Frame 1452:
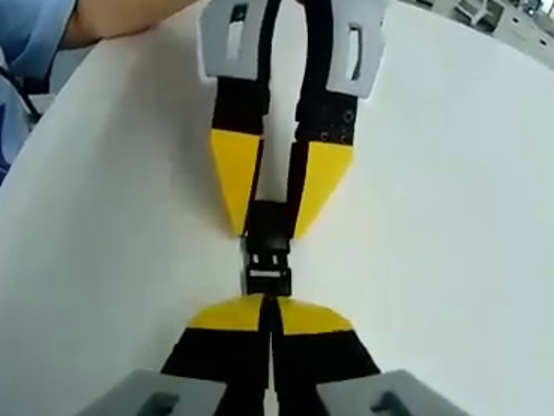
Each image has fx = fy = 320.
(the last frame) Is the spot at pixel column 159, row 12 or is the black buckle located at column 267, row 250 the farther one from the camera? The spot at pixel column 159, row 12 is deeper.
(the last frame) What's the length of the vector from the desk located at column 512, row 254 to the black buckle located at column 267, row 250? ~18.5 cm
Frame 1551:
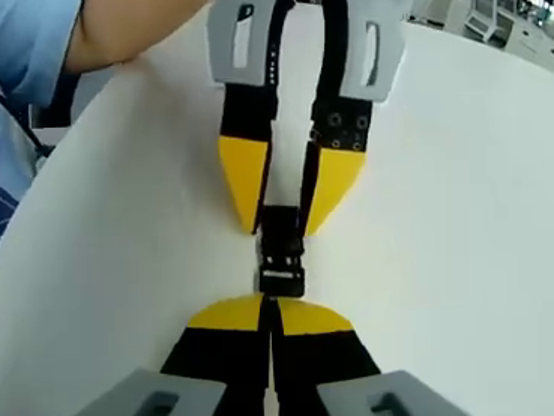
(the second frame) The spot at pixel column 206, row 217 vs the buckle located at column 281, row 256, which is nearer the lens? That's the buckle located at column 281, row 256.
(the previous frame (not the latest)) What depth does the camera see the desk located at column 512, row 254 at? Looks like 18.9 cm.
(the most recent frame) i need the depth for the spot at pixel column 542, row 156 About 24.9 cm from the camera.
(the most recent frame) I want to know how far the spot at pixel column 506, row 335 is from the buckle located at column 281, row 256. My estimate is 13.0 cm.
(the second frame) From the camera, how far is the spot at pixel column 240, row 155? It's 13.2 cm away.
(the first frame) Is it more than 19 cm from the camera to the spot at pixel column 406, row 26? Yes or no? Yes
